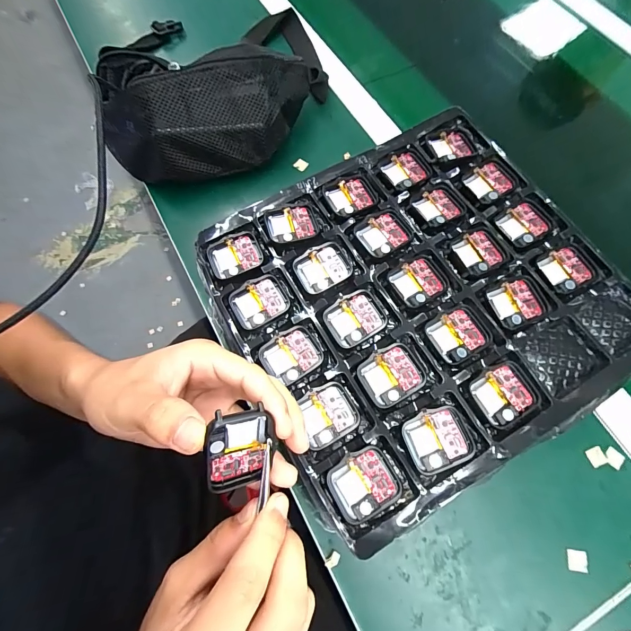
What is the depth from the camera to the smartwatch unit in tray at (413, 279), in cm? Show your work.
Edge pixels: (404, 263), (430, 300)
Real span across the view ≈ 3.6 cm
Apparent span = √((430 - 404)² + (300 - 263)²) = 45 px
Focal length ≈ 350 px
Distance from the camera = focal length × real span / apparent span = 350 × 3.6 / 45 = 28.0 cm
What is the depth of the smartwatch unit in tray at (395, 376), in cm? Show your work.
Edge pixels: (366, 391), (413, 360)
Real span across the view ≈ 4.1 cm
Apparent span = √((413 - 366)² + (391 - 360)²) = 56 px
Distance from the camera = focal length × real span / apparent span = 350 × 4.1 / 56 = 25.6 cm
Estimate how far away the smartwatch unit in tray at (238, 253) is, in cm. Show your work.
Edge pixels: (210, 265), (259, 245)
Real span across the view ≈ 4.5 cm
Apparent span = √((259 - 210)² + (265 - 245)²) = 53 px
Distance from the camera = focal length × real span / apparent span = 350 × 4.5 / 53 = 29.7 cm
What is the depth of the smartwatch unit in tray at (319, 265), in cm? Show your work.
Edge pixels: (298, 279), (346, 254)
Real span across the view ≈ 4.4 cm
Apparent span = √((346 - 298)² + (279 - 254)²) = 54 px
Distance from the camera = focal length × real span / apparent span = 350 × 4.4 / 54 = 28.5 cm
